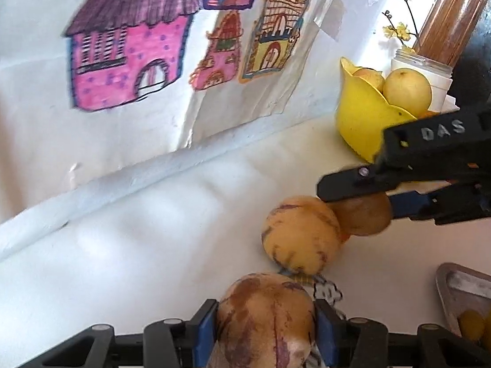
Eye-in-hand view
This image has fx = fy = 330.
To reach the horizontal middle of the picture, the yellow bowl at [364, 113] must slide left.
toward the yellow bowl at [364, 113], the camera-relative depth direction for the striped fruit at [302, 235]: farther
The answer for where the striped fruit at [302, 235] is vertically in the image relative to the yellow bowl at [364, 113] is down.
